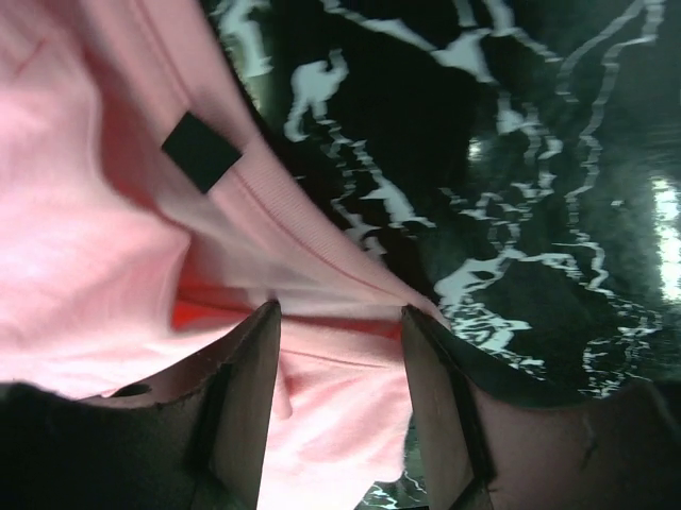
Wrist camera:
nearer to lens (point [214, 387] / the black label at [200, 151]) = point [214, 387]
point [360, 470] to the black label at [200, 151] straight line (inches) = 8.3
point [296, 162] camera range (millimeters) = 112
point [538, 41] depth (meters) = 0.088
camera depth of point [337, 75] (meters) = 0.096
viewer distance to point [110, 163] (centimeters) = 11.3
